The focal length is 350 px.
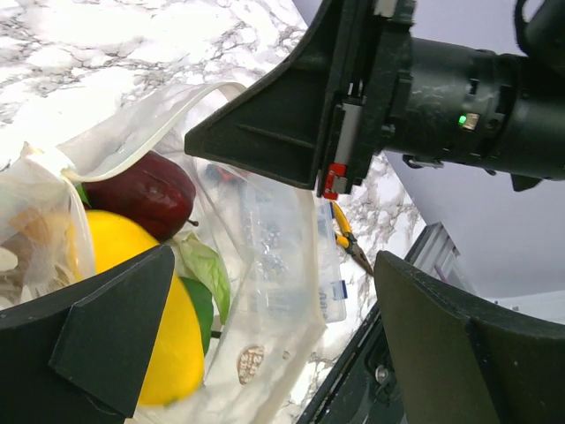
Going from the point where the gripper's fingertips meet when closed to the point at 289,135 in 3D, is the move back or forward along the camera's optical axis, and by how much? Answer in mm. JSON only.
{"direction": "forward", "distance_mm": 32}

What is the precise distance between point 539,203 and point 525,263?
5.65 inches

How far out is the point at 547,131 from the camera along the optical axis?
0.507 ft

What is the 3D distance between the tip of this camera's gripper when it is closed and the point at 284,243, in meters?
0.32

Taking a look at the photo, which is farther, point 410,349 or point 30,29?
point 30,29

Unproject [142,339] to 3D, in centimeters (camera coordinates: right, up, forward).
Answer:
(-4.9, -4.3, 11.9)

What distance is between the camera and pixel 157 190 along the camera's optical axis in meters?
0.26

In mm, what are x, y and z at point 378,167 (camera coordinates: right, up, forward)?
(192, 100, 710)

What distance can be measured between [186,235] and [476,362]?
0.878 ft

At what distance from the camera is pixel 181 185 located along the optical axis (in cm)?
27.2

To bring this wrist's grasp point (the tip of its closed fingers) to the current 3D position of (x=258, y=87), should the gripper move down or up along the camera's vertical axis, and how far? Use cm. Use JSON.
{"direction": "up", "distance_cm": 8.3}

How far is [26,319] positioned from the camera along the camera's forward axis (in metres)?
0.07

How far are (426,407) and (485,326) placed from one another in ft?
0.12

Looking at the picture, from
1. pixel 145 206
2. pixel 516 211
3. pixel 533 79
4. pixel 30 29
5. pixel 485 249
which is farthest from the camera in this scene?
pixel 485 249

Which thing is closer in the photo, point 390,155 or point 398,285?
point 398,285

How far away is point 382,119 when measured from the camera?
15.1cm

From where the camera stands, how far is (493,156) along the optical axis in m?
0.17

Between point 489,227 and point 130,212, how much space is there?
0.72 metres

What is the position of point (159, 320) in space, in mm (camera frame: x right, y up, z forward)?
(-49, -41, 135)

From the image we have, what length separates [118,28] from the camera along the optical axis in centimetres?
43.7

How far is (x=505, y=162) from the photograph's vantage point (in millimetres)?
168

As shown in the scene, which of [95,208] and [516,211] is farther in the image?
[516,211]

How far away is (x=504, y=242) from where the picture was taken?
0.72m

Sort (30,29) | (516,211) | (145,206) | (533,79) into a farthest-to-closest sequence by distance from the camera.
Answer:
(516,211) → (30,29) → (145,206) → (533,79)

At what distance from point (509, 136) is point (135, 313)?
17.3cm

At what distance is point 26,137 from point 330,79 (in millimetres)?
334

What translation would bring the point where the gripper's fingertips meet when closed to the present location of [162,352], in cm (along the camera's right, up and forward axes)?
(-6.0, -5.5, 3.8)
